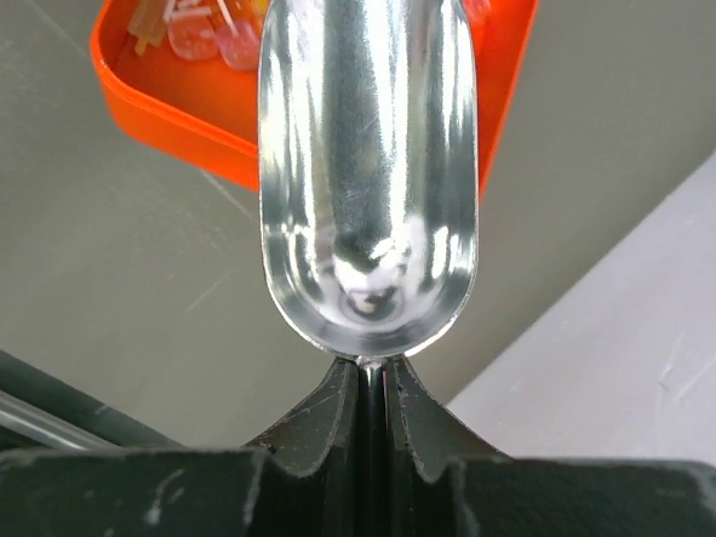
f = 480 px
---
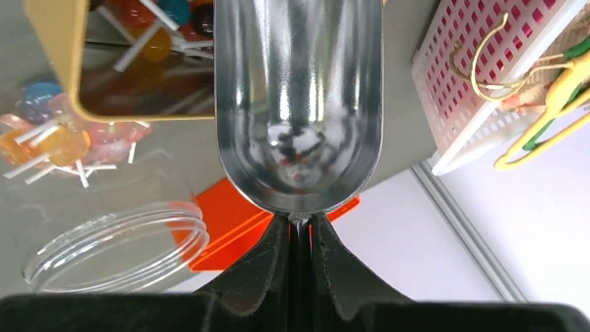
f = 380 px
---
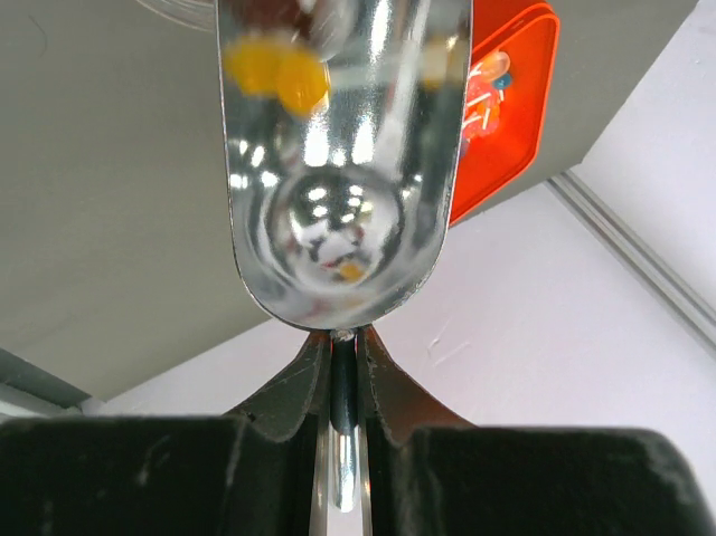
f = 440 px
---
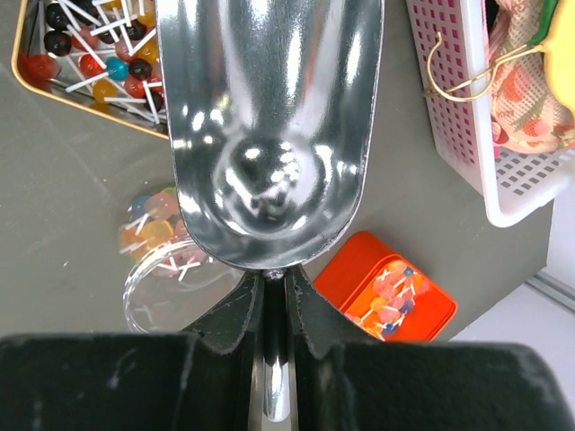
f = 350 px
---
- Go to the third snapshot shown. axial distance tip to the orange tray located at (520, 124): 25.8cm
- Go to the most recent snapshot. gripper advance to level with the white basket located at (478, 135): 13.5cm
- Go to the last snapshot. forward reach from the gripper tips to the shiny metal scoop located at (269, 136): 1.2cm
